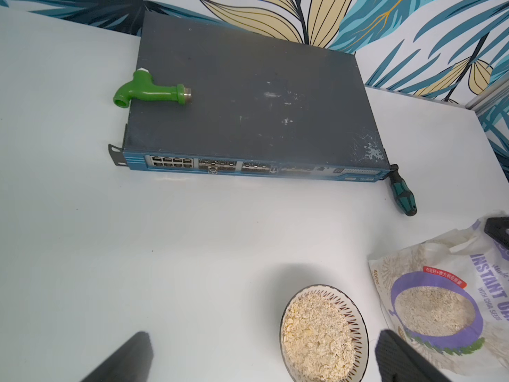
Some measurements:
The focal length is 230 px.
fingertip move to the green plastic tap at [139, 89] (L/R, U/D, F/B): Left: 0.176 metres, then up: 0.079 metres, then forward: 0.308 metres.
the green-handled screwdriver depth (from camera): 0.439 metres.
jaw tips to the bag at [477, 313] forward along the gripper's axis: 0.117 metres.
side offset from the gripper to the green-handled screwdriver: Right: 0.265 metres.
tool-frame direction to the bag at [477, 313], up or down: Down.
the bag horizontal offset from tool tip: Right: 0.237 metres.
